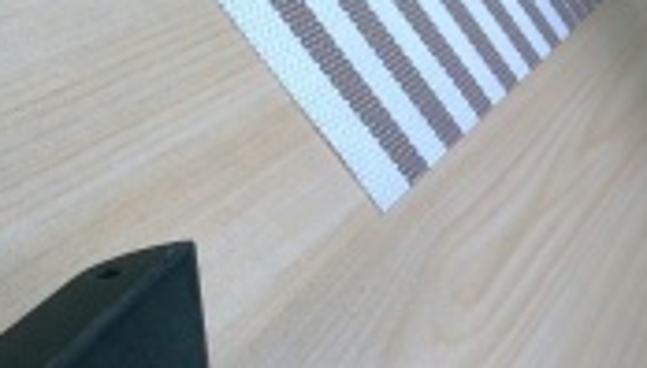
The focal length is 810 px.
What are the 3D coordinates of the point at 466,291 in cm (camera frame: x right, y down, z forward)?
(3.7, 2.8, 20.4)

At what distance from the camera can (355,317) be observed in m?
0.178

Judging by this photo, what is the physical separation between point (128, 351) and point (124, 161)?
85mm

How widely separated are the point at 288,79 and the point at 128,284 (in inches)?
4.63

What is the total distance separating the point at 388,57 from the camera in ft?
0.742

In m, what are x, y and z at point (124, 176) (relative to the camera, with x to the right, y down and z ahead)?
(-0.036, -0.001, 0.161)

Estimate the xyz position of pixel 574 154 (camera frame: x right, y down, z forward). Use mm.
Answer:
(85, -10, 267)

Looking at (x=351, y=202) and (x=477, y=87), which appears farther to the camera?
(x=477, y=87)

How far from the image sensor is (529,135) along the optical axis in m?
0.255

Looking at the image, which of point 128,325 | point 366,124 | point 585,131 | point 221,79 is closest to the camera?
point 128,325

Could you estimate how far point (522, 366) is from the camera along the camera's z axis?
204mm

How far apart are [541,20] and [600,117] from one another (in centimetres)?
4.2

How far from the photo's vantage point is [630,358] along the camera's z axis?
0.235m

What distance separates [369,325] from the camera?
180 mm

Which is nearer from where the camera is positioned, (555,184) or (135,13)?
(135,13)

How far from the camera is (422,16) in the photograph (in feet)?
0.806

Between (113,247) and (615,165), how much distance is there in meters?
0.193

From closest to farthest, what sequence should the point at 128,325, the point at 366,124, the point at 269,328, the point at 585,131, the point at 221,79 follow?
the point at 128,325
the point at 269,328
the point at 221,79
the point at 366,124
the point at 585,131

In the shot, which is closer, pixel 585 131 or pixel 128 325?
pixel 128 325

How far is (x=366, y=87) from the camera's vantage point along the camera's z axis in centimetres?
21.5

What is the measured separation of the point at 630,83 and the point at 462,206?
0.144 m

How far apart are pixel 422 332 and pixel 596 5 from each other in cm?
20.4

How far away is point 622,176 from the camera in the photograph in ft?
0.928
